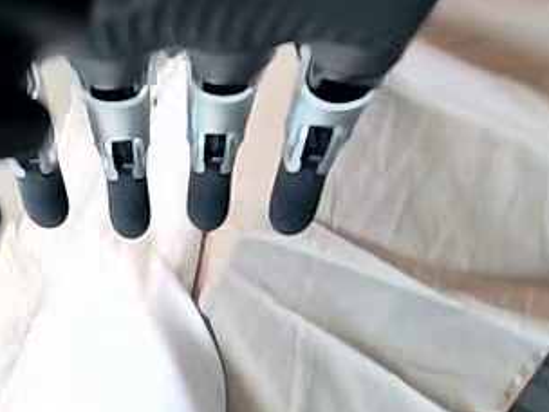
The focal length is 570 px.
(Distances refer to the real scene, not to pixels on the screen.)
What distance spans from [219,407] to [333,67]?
345mm

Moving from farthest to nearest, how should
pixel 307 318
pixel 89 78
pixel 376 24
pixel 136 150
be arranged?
pixel 307 318 → pixel 136 150 → pixel 89 78 → pixel 376 24

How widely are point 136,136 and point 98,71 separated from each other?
0.03m

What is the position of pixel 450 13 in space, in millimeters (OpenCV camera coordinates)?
(104, -116, 427)

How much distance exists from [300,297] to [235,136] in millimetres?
286

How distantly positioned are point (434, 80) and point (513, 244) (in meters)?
0.13

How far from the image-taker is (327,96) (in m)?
0.13

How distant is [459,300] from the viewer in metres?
0.44

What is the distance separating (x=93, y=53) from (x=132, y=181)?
6.8 cm

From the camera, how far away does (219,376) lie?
417 millimetres

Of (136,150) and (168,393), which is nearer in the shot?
(136,150)

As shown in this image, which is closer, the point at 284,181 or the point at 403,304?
the point at 284,181

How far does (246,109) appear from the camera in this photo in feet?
0.51

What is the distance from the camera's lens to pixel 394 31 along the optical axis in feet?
0.33

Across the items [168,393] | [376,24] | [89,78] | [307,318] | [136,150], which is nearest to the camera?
[376,24]

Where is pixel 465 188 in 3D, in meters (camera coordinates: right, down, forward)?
(0.124, -0.008, 0.442)

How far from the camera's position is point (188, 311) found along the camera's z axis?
1.375ft

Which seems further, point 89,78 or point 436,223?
point 436,223

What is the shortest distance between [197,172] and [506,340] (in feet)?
1.27

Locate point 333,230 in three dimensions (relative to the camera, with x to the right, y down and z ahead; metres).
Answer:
(0.039, 0.018, 0.425)

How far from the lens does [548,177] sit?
1.479 ft

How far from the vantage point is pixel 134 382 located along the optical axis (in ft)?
1.33

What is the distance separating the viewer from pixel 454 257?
444mm
